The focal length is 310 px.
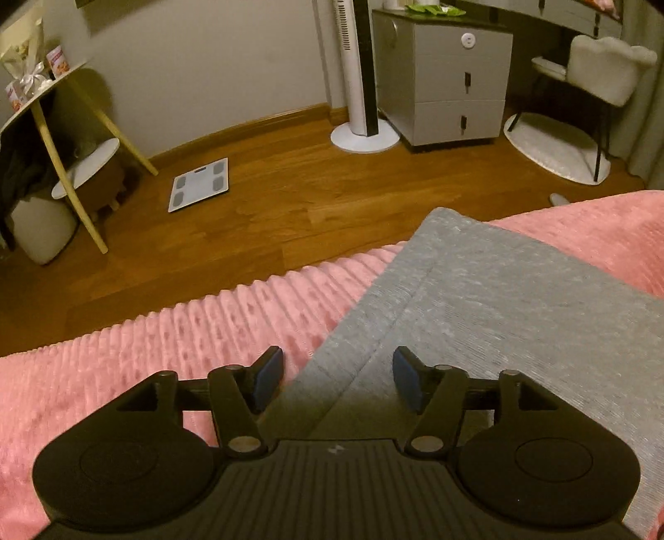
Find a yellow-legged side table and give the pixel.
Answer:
[49,144]

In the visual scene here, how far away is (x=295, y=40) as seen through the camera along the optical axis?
1.038 metres

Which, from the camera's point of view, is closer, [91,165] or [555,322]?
[555,322]

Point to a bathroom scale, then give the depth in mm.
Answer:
(199, 185), 1191 mm

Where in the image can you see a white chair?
(598, 70)

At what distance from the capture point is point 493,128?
1074 mm

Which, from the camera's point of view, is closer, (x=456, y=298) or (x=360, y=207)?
(x=456, y=298)

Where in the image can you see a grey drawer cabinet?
[444, 79]

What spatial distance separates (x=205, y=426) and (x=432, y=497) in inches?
5.26

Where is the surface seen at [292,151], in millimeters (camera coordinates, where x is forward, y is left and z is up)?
(1264, 184, 569)

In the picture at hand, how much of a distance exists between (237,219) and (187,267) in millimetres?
241

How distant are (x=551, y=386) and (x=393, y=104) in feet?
4.169

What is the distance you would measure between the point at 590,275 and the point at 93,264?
4.782 ft

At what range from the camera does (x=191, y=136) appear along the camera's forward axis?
4.163ft

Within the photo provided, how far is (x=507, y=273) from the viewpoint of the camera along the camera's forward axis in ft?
0.566

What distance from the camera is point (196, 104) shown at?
1161mm

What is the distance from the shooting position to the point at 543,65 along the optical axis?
33.03 inches

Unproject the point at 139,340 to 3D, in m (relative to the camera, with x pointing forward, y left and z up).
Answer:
(0.177, 0.130, -0.039)

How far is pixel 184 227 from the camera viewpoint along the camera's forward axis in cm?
105.2

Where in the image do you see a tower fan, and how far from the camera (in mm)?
(361, 70), 1051 mm

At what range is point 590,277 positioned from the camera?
0.161 metres
